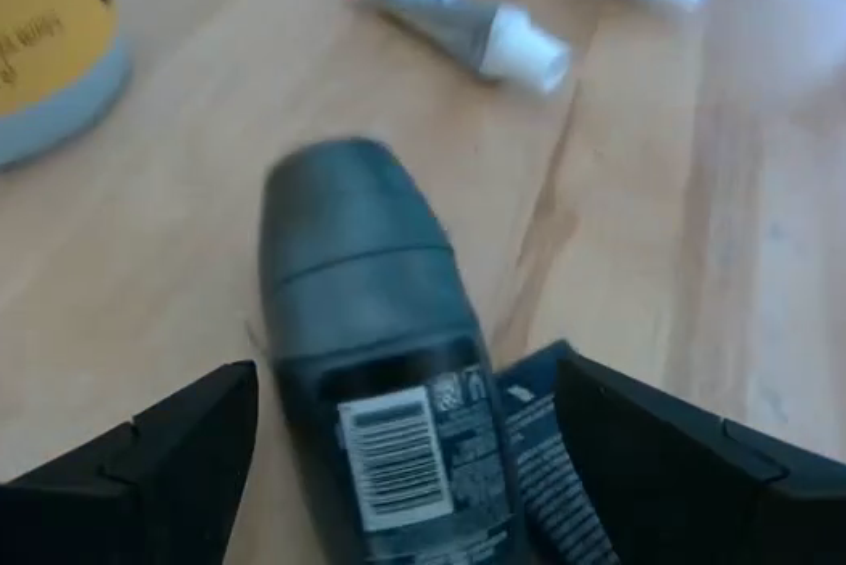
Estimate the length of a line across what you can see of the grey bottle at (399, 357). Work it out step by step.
Real size ≈ 3.8 cm
Endpoints: (280, 391), (482, 335)
Size in pixels = sqrt((482 - 280)^2 + (391 - 335)^2) = 210 px
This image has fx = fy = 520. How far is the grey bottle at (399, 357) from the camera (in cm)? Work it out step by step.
Depth = focal length * real size / size in pixels = 520 * 3.8 / 210 = 9.4 cm
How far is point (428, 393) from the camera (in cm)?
8.5
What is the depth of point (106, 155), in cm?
15.6
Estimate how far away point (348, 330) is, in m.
0.087
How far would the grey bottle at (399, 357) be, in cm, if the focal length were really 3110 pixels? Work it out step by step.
Depth = focal length * real size / size in pixels = 3110 * 3.8 / 210 = 56.3 cm
